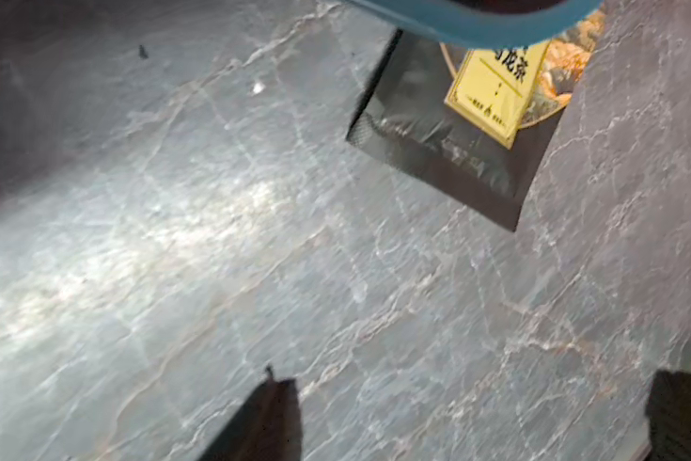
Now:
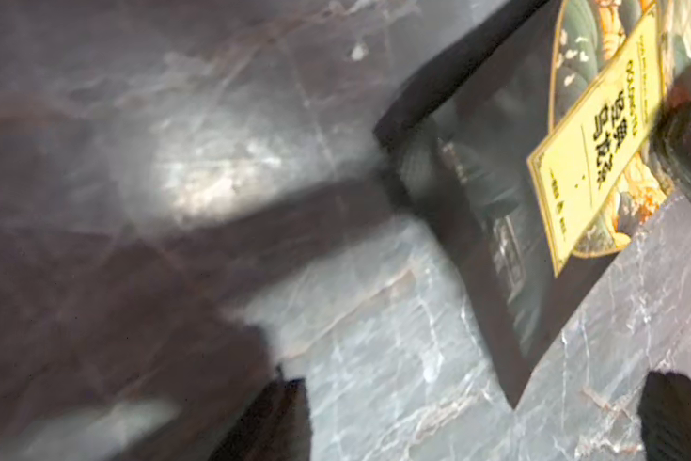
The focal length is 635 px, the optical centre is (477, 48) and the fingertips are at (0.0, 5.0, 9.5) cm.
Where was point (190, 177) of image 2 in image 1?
[157, 183]
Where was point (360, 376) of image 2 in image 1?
[302, 301]
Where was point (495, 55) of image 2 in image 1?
[392, 58]
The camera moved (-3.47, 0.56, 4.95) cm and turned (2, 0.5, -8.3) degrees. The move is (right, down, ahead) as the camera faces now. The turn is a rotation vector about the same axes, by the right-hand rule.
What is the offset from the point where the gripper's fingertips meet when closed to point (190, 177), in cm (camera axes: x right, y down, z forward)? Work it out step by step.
Same point in image 1: (157, 183)
Lens distortion: small
Without the rotation = (157, 183) rotated by (-2, -0.5, 8.3) degrees = (130, 158)
Disparity in x = 130 - 190 = -60 px
Pixels from centre = 130 - 477 = -347 px
Depth = (focal length * move right - pixels from centre * move ahead) / disparity = (635 * (-3.47) - (-347) * 4.95) / (-60) = (-2203.45 - (-1717.65)) / (-60) = -485.8 / (-60) = 8.1 cm
Right of the camera = (x - centre x) * depth / focal length = (190 - 477) * 8.1 / 635 = -3.7 cm
Down from the camera = (y - centre y) * depth / focal length = (177 - 48) * 8.1 / 635 = 1.6 cm
Offset = (right, down, depth) - fingertips = (-3.7, 1.6, 8.1) - (0.0, 5.0, 9.5) = (-3.7, -3.4, -1.4) cm
Between the fingers? no
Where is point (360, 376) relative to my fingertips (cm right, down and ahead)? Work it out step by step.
Same point in image 1: (302, 301)
Lens distortion: small
Without the rotation = (302, 301) rotated by (-2, -0.5, 8.3) degrees = (257, 299)
Disparity in x = 257 - 360 = -103 px
Pixels from centre = 257 - 477 = -220 px
Depth = (focal length * move right - pixels from centre * move ahead) / disparity = (635 * (-3.47) - (-220) * 4.95) / (-103) = (-2203.45 - (-1089)) / (-103) = -1114.45 / (-103) = 10.8 cm
Right of the camera: about -2.0 cm
Down from the camera: about 5.2 cm
Offset = (right, down, depth) - fingertips = (-2.0, 5.2, 10.8) - (0.0, 5.0, 9.5) = (-2.0, 0.2, 1.3) cm
Between the fingers? maybe
